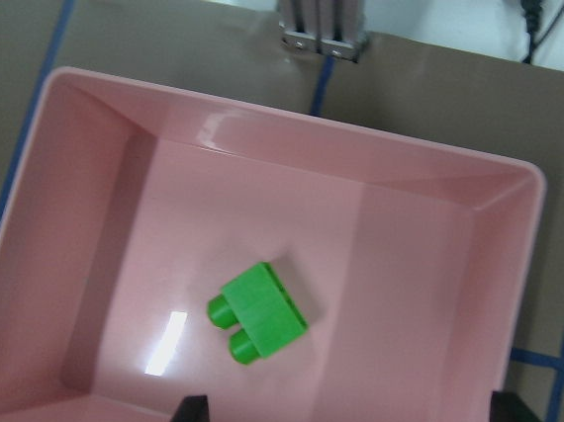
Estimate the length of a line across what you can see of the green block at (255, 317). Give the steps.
Actual size ≈ 6.1 cm
Endpoints: (232, 280), (276, 350)
Size in the image = √((276 - 232)² + (350 - 280)²) = 83 px
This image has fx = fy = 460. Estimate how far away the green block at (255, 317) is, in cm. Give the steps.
Depth = focal length × actual size / size in the image = 460 × 6.1 / 83 = 33.8 cm
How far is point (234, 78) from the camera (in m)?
0.400
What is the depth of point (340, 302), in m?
0.373
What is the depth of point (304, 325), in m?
0.346
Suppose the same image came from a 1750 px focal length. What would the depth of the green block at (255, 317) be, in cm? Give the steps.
Depth = focal length × actual size / size in the image = 1750 × 6.1 / 83 = 128.6 cm
